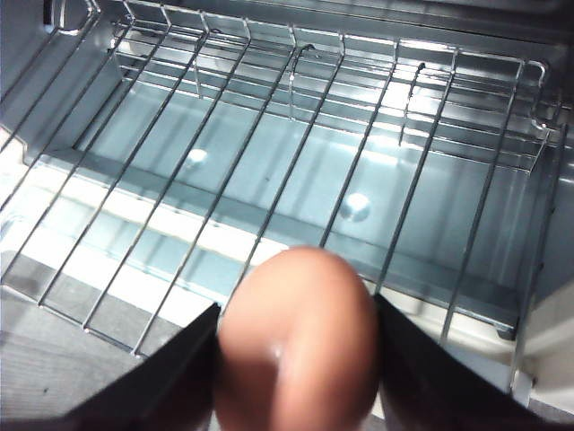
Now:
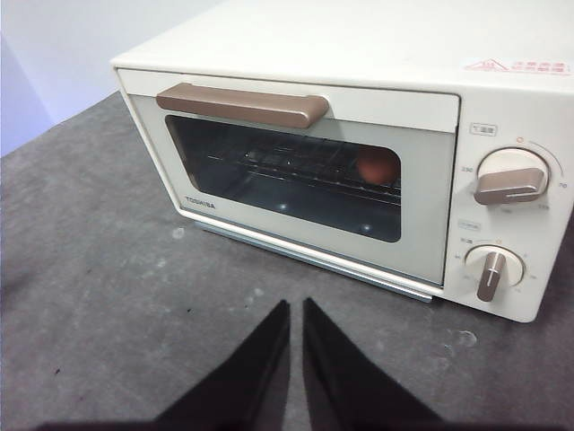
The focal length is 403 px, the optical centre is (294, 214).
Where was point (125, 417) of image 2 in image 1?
out of view
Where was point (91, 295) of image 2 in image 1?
out of view
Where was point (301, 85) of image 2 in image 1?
out of view
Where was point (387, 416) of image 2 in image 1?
on the gripper
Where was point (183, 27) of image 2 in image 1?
out of view
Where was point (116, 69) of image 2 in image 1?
out of view
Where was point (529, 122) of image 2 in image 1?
out of view
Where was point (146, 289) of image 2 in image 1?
out of view
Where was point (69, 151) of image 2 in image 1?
out of view
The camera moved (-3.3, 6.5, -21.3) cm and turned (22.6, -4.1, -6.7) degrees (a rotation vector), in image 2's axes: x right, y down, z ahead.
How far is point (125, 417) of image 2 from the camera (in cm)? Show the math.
In image 1: out of view, so can't triangulate
Depth by eye ≈ 31.4 cm
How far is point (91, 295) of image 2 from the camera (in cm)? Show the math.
In image 1: out of view, so can't triangulate
Depth by eye ≈ 42.0 cm
